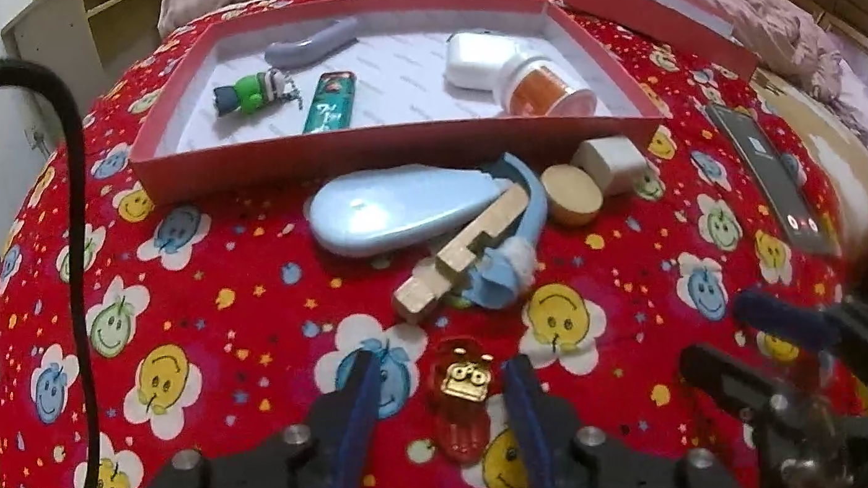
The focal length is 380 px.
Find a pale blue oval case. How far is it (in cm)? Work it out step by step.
Pixel: (393, 211)
Edges: (310, 227), (507, 181)
Apparent size = √((507 - 310)² + (227 - 181)²) = 202 px
Physical size ≈ 8.4 cm
Distance from the camera = focal length · physical size / apparent size = 380 · 8.4 / 202 = 15.8 cm
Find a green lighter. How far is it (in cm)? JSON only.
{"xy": [329, 101], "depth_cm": 18.6}
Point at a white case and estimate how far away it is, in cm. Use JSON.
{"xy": [477, 59], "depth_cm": 20.0}
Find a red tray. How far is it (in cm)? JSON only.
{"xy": [393, 152], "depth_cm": 16.1}
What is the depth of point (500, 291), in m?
0.131
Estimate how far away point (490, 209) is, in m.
0.151
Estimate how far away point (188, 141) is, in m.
0.182
